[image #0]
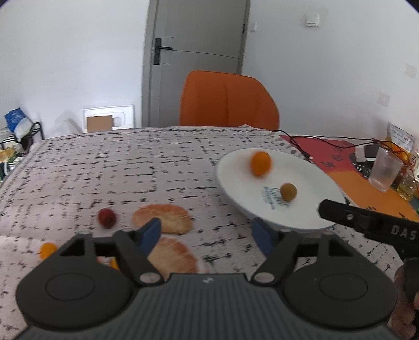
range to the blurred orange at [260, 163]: 317 millimeters
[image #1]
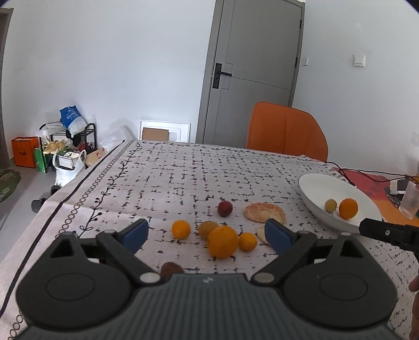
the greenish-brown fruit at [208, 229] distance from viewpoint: 241 millimeters
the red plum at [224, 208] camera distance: 293 millimeters
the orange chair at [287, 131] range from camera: 902 millimeters
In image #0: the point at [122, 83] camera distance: 1416 millimeters
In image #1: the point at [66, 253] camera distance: 71 millimeters
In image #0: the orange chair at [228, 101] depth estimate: 821 millimeters
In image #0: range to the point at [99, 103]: 1428 millimeters
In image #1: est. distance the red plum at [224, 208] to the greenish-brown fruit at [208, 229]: 60 millimeters
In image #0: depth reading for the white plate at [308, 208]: 271 millimeters
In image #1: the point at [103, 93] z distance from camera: 1565 millimeters
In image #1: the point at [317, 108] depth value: 1344 millimeters
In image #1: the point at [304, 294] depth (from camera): 47 millimeters
